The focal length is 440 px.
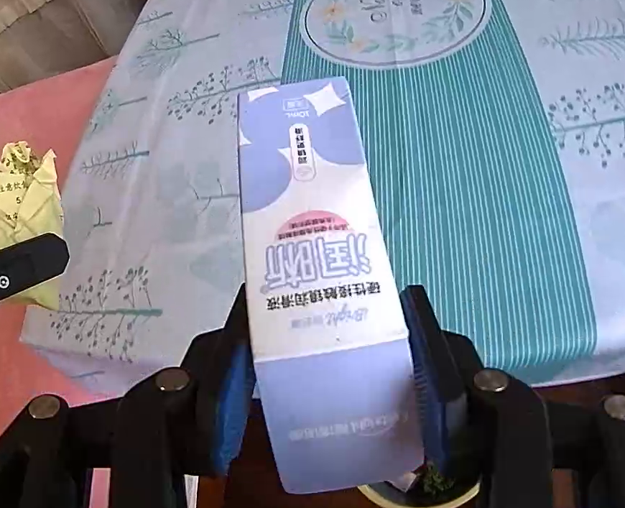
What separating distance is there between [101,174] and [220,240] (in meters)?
0.179

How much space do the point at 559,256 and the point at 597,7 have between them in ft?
0.959

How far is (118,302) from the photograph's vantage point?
349 millimetres

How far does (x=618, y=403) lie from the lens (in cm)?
6.6

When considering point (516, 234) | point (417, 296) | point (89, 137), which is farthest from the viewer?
point (89, 137)

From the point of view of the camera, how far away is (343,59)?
391 millimetres

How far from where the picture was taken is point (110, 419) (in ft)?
0.249

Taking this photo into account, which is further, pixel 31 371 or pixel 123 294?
pixel 31 371

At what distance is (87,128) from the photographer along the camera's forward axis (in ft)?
1.525

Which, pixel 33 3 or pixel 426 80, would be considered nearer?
pixel 426 80

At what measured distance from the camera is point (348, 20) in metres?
0.414

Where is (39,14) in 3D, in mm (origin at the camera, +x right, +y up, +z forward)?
(-960, 766, 1143)

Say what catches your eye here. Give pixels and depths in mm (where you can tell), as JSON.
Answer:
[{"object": "bin", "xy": [419, 501]}, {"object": "yellow paper", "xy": [16, 199], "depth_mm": 158}]

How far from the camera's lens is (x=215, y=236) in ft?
1.142

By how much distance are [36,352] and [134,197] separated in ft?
0.619

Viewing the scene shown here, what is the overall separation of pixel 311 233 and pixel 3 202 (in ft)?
0.452

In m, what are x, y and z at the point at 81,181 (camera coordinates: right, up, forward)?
(-0.250, 0.069, 0.427)

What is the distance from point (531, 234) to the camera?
0.912ft
